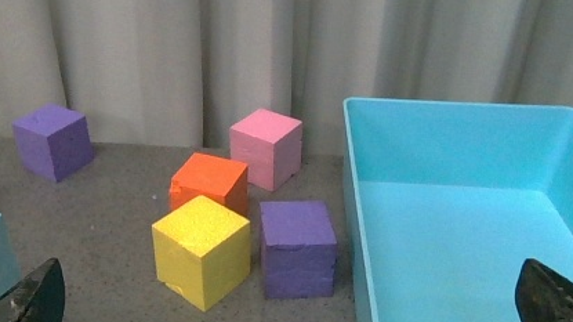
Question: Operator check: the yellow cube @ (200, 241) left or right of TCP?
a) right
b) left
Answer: b

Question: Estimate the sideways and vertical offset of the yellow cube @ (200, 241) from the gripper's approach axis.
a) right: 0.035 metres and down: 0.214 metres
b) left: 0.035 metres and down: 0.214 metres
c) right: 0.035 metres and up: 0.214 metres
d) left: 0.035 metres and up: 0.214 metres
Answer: b

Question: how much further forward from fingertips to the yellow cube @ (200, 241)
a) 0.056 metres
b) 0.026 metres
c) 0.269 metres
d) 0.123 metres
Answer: c

